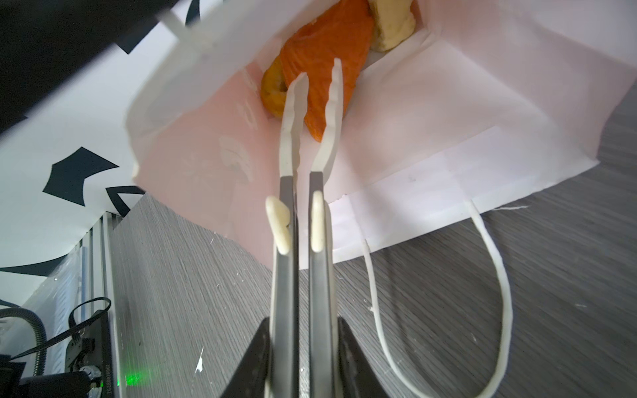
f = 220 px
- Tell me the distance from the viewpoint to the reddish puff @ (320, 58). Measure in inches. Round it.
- 8 inches.
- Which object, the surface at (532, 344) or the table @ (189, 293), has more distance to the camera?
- The table @ (189, 293).
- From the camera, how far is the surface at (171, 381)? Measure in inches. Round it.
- 9 inches.
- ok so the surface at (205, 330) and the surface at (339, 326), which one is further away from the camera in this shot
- The surface at (205, 330).
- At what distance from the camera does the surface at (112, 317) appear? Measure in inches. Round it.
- 12 inches.
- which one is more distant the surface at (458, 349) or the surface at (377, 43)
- The surface at (377, 43).
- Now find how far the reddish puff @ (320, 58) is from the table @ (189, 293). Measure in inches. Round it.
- 11 inches.
